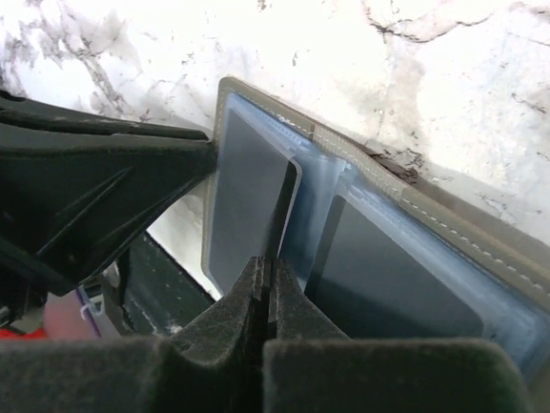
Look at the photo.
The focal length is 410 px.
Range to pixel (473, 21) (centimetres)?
9.8 cm
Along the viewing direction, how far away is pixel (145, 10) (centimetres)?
21.3 cm
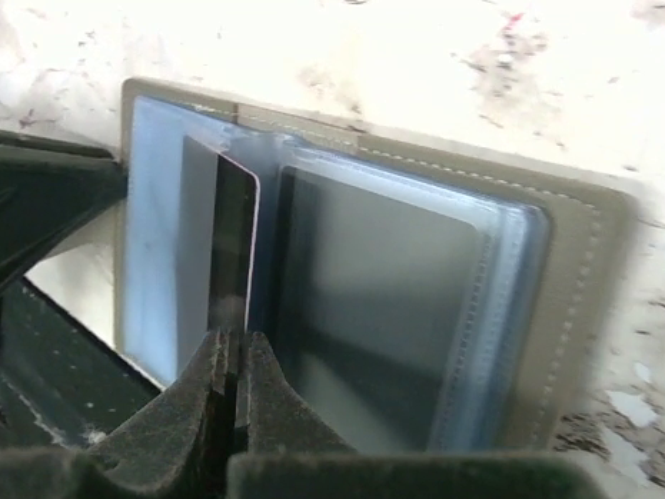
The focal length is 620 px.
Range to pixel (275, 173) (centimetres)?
16.2 cm
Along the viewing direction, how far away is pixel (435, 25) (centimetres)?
13.9 cm
